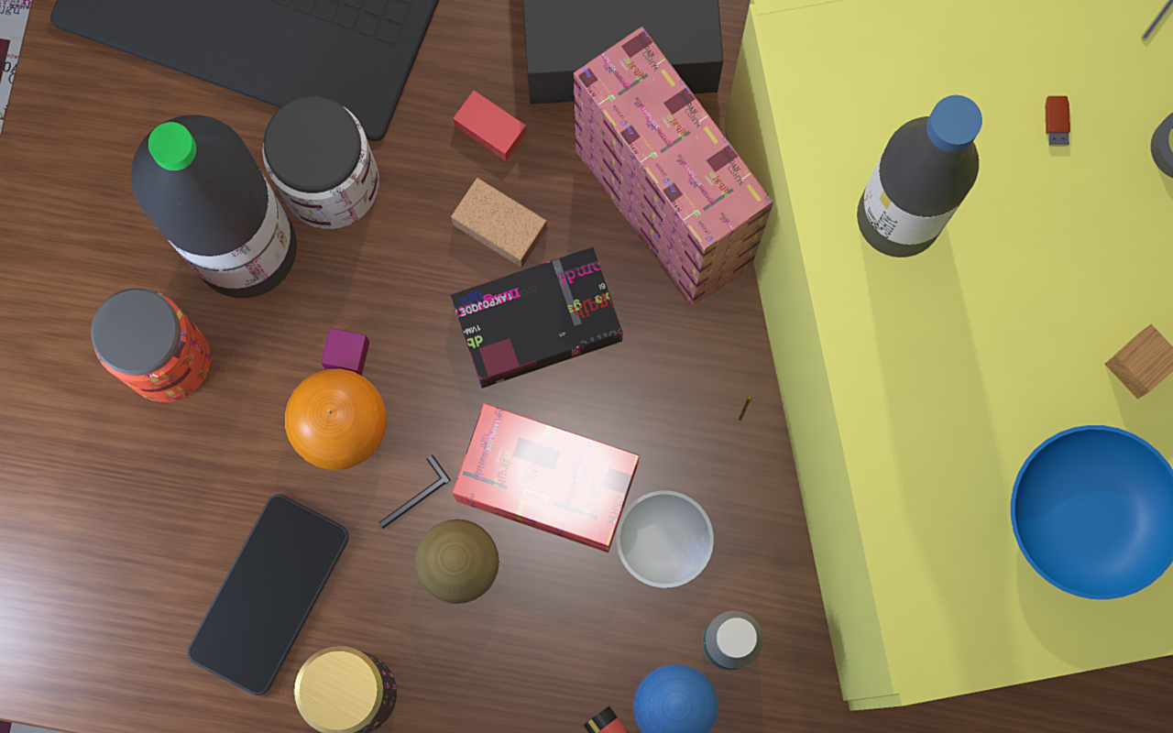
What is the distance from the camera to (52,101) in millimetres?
1774

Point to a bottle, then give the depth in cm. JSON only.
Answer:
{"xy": [732, 640], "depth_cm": 160.5}

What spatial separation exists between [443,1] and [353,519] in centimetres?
44.6

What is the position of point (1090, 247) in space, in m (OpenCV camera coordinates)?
(0.348, -0.082, 1.454)

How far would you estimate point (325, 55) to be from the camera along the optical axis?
176.8cm

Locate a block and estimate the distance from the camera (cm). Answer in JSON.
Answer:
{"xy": [489, 125], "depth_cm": 174.6}

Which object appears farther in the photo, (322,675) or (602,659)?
(602,659)

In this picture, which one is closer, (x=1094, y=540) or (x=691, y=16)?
(x=1094, y=540)

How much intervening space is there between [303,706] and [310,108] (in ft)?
1.515

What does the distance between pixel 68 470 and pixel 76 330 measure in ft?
0.383

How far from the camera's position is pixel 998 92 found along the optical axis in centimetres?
147.4

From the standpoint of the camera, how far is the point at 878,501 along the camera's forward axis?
142.5cm

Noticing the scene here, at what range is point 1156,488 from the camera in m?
1.411

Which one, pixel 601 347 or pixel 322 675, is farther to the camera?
pixel 601 347

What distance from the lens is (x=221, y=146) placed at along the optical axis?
1.497 m

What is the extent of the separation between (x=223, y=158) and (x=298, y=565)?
371 millimetres

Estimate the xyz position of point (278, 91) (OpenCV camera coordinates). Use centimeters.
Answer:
(-25.8, -23.1, 176.3)

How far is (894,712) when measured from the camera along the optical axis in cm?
168.4

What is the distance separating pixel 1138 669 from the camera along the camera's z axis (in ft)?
5.543
